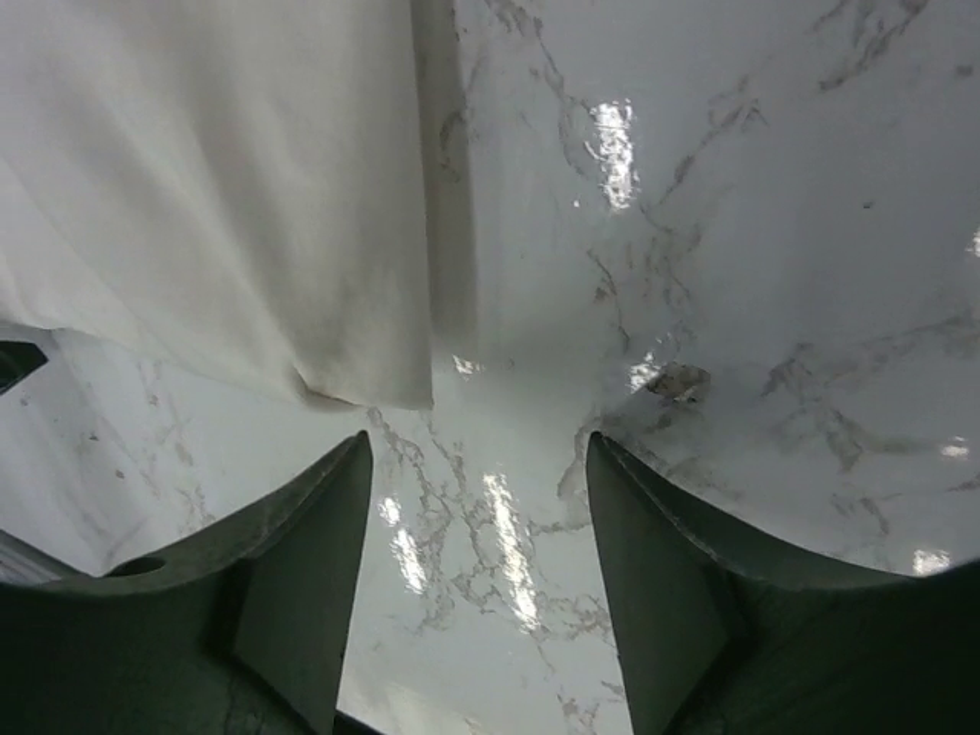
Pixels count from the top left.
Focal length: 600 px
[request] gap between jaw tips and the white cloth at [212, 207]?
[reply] Roughly 0.088 m
